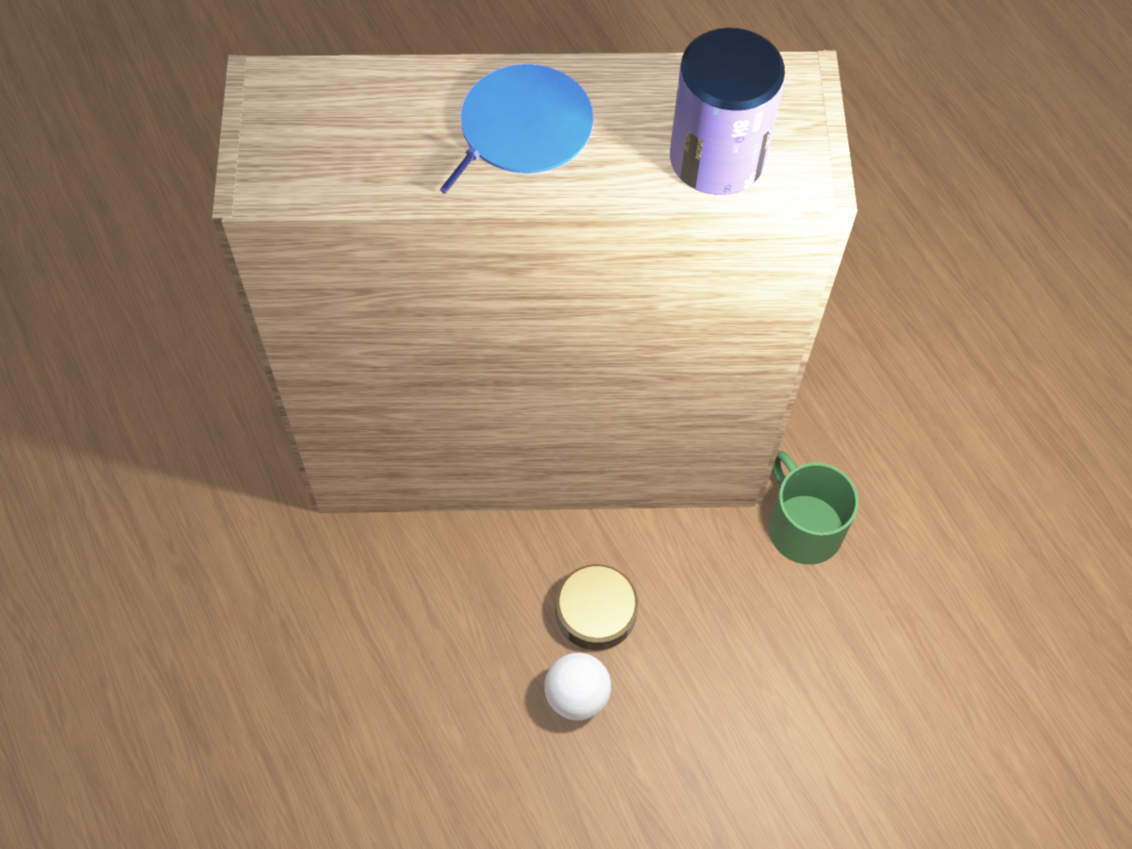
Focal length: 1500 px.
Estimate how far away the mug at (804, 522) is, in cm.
160.4
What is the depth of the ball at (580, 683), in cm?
147.7
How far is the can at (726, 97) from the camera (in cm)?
110.9
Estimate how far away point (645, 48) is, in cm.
191.1
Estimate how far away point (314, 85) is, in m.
1.180
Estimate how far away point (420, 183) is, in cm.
114.0
